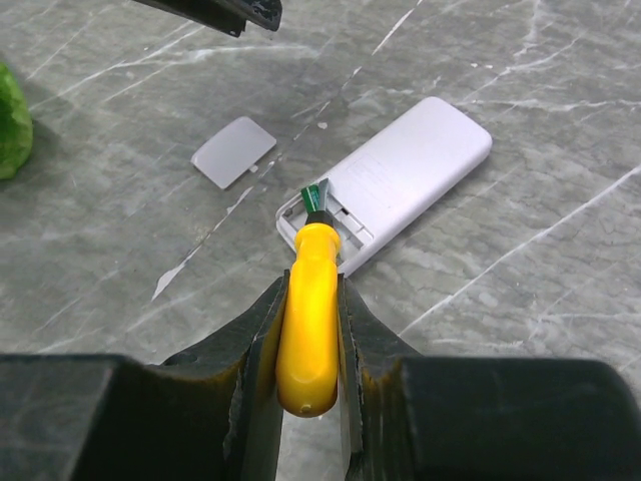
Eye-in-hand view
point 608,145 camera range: 25 centimeters
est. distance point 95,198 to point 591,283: 30 centimeters
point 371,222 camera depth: 21 centimeters
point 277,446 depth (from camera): 11 centimeters
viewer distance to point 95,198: 25 centimeters
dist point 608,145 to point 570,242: 8 centimeters
